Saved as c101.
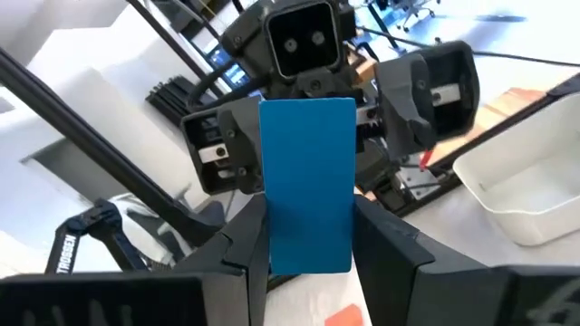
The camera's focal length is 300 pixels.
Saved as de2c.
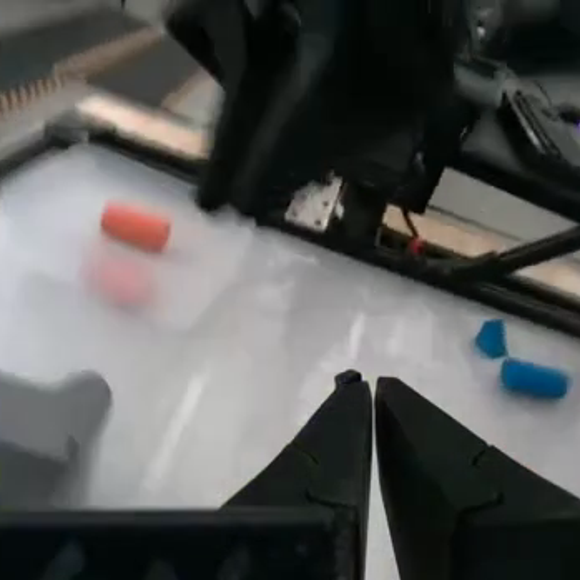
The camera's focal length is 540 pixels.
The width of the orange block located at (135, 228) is 4.0 centimeters.
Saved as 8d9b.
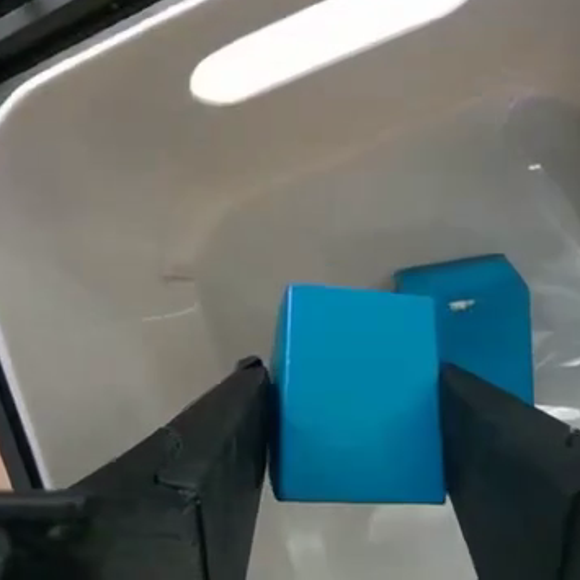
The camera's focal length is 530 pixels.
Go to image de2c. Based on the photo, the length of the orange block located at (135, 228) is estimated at 6.6 centimeters.
